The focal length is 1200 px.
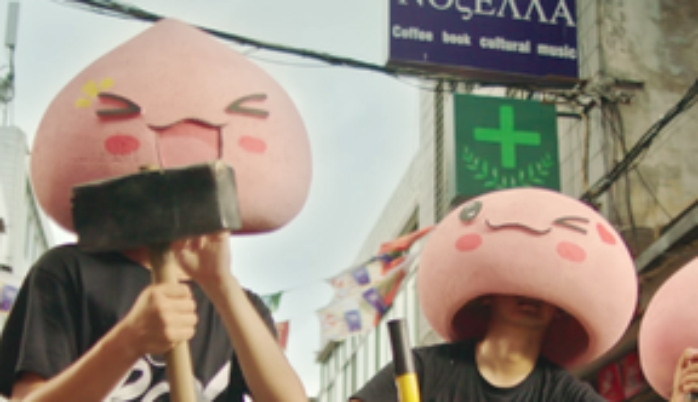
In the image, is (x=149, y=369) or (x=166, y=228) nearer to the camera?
(x=166, y=228)

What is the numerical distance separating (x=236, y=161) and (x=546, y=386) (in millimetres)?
1041

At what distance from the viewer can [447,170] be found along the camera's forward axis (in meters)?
10.6

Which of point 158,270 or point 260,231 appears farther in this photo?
point 260,231

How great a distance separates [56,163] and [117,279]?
252 millimetres

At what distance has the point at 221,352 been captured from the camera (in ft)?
7.77

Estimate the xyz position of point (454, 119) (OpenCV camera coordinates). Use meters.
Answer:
(0.93, -0.71, 10.63)

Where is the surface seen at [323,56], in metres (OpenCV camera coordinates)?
(-0.20, -1.11, 9.35)

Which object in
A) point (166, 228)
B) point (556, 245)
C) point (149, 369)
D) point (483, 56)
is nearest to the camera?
point (166, 228)

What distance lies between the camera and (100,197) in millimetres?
1875

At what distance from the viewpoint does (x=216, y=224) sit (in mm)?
1815

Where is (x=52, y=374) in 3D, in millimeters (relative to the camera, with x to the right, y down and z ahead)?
(-544, 318, 2177)

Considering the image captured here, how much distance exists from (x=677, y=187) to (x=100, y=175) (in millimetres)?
9423

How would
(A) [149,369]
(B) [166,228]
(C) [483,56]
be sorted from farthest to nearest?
(C) [483,56] > (A) [149,369] > (B) [166,228]

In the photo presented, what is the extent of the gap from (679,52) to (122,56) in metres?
10.1

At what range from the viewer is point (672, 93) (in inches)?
458

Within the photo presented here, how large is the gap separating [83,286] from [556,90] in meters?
9.30

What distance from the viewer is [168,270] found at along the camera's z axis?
1.87 m

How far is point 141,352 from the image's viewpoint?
1.86m

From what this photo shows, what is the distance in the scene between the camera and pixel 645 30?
1173cm

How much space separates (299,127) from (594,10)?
962 cm

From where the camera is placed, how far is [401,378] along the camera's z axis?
1996 mm

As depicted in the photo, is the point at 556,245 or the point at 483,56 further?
the point at 483,56
